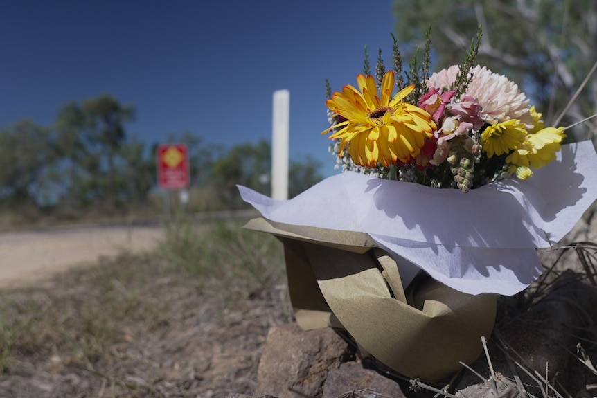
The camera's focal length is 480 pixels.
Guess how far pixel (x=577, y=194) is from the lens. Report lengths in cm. approximately 45.5 centimetres
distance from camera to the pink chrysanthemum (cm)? approximately 43.2 centimetres
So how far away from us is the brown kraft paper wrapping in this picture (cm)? approximately 39.7 centimetres
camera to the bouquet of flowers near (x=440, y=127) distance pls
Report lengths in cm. approximately 41.1 centimetres
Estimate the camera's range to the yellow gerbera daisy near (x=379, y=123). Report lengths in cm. approximately 39.7 centimetres
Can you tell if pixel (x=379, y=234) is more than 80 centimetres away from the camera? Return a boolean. false
